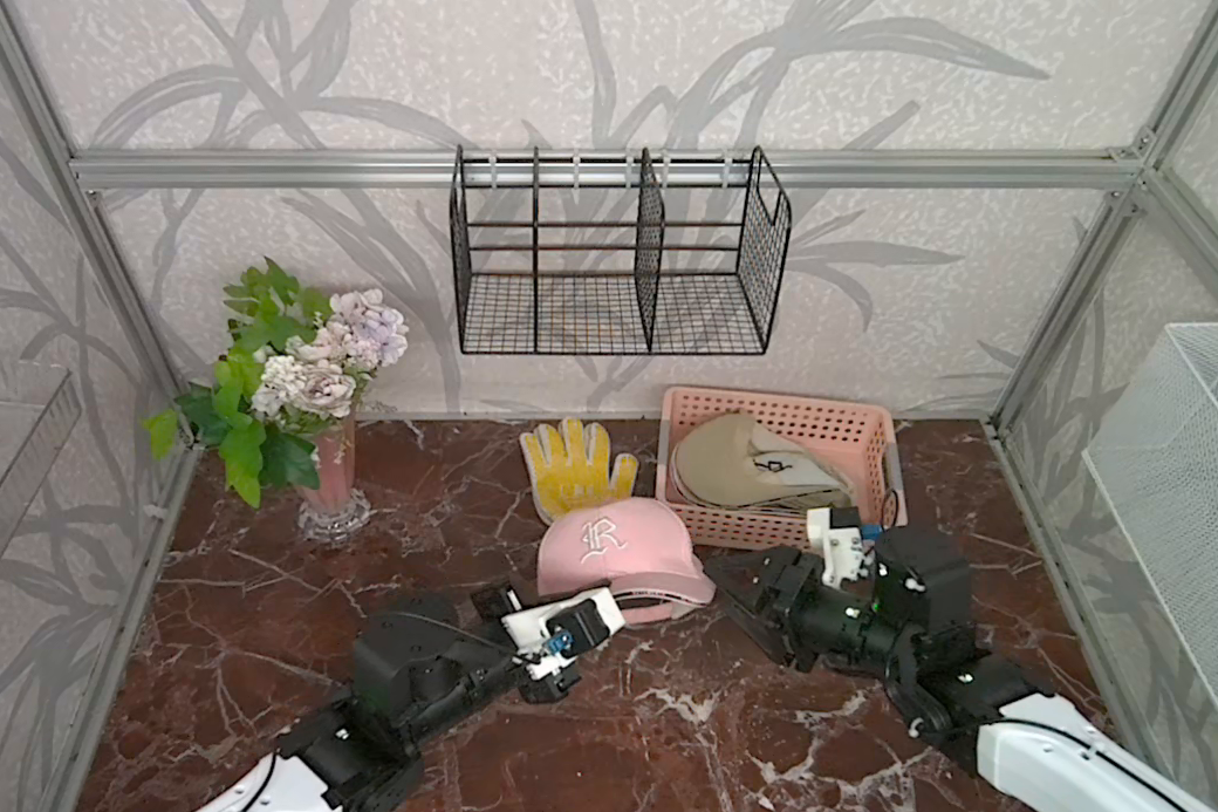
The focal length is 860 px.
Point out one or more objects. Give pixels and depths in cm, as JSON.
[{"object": "pink glass vase", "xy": [335, 512], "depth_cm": 108.6}, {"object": "purple white flower bouquet", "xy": [298, 362], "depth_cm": 85.2}]
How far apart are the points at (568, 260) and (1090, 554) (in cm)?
76.5
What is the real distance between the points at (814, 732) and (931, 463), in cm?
46.0
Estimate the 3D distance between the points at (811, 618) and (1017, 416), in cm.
72.5
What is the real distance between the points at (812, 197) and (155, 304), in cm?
83.2
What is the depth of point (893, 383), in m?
1.240
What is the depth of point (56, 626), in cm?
97.8
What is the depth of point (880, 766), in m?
0.913
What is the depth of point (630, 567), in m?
0.761
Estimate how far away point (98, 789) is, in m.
0.896
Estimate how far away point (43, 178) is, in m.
0.939
